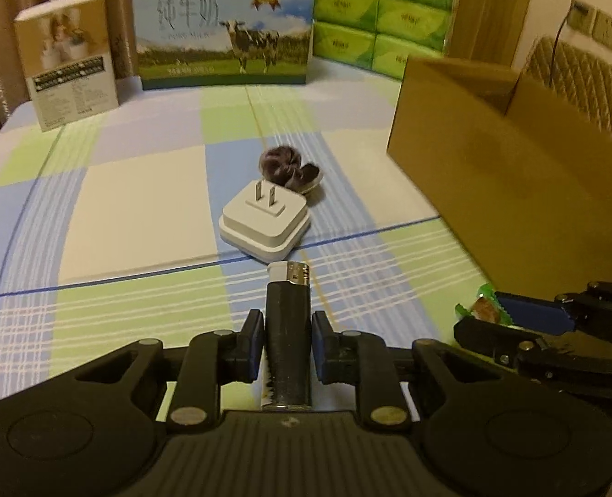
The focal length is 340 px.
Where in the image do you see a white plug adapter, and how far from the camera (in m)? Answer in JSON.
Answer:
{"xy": [264, 222], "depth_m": 0.263}

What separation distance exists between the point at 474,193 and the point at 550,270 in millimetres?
98

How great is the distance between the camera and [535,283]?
8.83 inches

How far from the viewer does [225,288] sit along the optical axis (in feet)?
0.831

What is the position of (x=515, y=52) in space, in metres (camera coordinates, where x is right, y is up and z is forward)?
(0.625, 0.560, 0.739)

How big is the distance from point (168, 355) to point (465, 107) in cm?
28.2

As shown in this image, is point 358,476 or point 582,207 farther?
point 582,207

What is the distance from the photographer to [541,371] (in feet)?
0.368

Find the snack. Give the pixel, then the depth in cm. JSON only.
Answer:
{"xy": [484, 309], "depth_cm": 17.1}

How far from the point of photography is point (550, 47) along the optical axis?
1.919 feet

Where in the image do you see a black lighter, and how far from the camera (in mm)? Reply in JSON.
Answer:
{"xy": [287, 334], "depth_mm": 132}

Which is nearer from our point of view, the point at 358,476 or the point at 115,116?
the point at 358,476

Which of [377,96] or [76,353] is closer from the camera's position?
[76,353]

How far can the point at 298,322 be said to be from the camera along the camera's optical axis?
0.137 metres

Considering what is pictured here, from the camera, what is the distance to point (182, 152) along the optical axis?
14.16 inches

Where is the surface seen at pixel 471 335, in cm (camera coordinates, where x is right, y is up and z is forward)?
(8.5, -4.5, 15.8)

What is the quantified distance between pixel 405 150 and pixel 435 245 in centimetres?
11.6

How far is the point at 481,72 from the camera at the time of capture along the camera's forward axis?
33.4cm

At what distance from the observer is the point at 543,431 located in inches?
1.86

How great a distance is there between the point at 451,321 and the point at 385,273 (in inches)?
2.71

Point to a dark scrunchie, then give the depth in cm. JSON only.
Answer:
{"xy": [287, 165], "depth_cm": 30.2}
